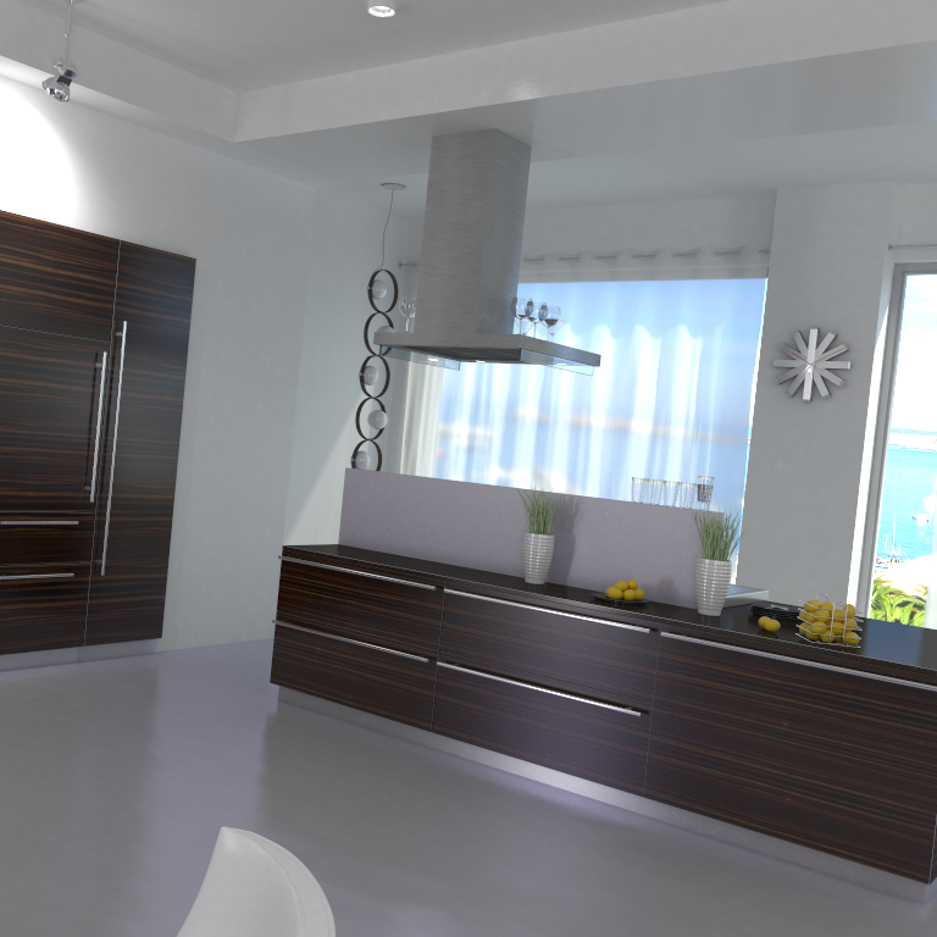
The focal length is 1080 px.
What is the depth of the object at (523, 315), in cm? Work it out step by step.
Edge pixels: (518, 297), (522, 334)
Actual size ≈ 20.3 cm
Size in the image = √((522 - 518)² + (334 - 297)²) = 37 px
Depth = focal length × actual size / size in the image = 1080 × 20.3 / 37 = 592.5 cm
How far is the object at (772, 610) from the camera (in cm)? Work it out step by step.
Edge pixels: (750, 609), (799, 610)
Actual size ≈ 22.1 cm
Size in the image = √((799 - 750)² + (610 - 609)²) = 49 px
Depth = focal length × actual size / size in the image = 1080 × 22.1 / 49 = 487.1 cm
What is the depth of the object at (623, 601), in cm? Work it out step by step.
Edge pixels: (593, 597), (645, 605)
Actual size ≈ 24.1 cm
Size in the image = √((645 - 593)² + (605 - 597)²) = 53 px
Depth = focal length × actual size / size in the image = 1080 × 24.1 / 53 = 491.1 cm
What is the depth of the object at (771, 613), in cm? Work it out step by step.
Edge pixels: (749, 609), (798, 614)
Actual size ≈ 22.1 cm
Size in the image = √((798 - 749)² + (614 - 609)²) = 49 px
Depth = focal length × actual size / size in the image = 1080 × 22.1 / 49 = 487.1 cm
